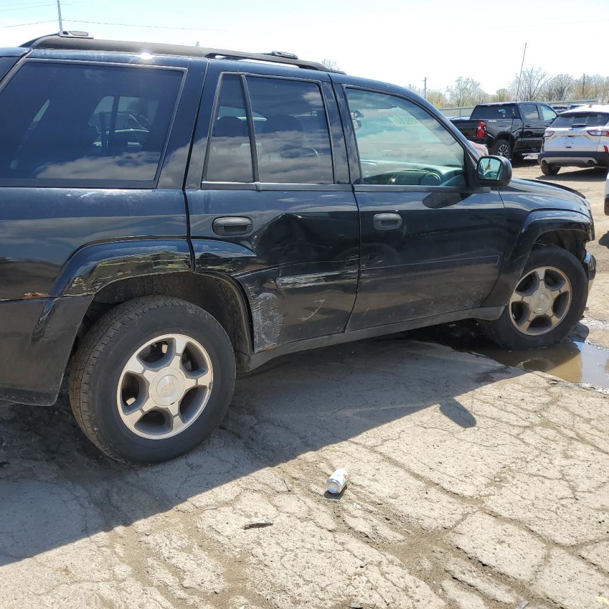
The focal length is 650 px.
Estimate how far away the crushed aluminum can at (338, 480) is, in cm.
294.1
